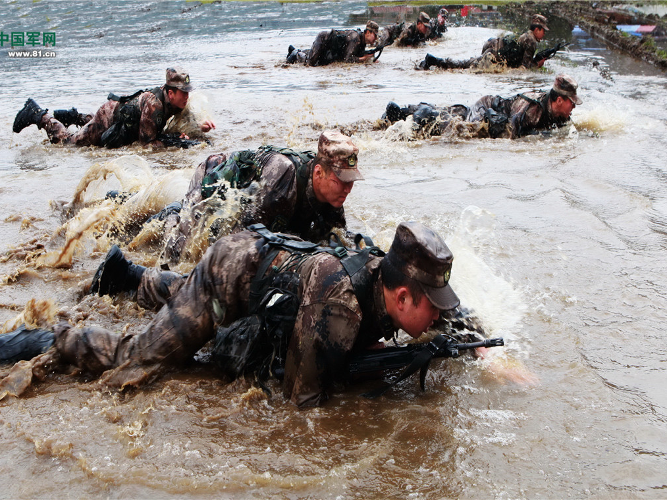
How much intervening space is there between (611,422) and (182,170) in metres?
4.79

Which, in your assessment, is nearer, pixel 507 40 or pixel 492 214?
pixel 492 214

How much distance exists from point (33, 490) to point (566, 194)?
5856 mm

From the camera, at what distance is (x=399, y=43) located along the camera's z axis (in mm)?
19049

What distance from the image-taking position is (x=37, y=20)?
24.1m

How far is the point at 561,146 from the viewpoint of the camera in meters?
8.28

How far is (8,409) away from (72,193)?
408 cm

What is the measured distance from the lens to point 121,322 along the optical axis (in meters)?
3.82

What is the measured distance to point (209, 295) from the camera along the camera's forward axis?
313 centimetres

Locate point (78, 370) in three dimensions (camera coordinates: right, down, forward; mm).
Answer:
(-1453, 689, 3199)

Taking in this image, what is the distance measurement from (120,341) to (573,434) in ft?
8.11

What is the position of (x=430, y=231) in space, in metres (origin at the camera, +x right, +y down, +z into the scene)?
(0.46, -0.09, 2.73)

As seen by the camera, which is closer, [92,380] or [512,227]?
[92,380]

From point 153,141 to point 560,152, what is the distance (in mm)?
5716

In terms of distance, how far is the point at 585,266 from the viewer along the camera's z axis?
471 cm

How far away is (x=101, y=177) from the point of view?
6.54 metres

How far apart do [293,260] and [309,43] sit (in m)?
17.6

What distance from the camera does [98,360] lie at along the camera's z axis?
3.16 metres

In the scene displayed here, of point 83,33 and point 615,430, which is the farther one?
point 83,33

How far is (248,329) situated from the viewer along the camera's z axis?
3055mm

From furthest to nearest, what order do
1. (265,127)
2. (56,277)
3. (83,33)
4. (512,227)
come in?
(83,33), (265,127), (512,227), (56,277)

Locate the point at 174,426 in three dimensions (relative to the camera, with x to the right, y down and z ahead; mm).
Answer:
(-800, 887, 2828)

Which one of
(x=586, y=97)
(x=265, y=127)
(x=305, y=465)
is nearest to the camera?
(x=305, y=465)
